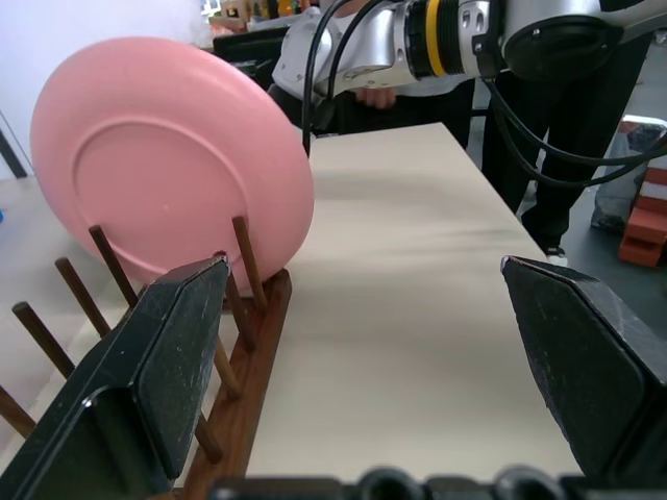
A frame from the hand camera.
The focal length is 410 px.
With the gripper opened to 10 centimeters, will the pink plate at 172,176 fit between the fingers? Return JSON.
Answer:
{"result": false}
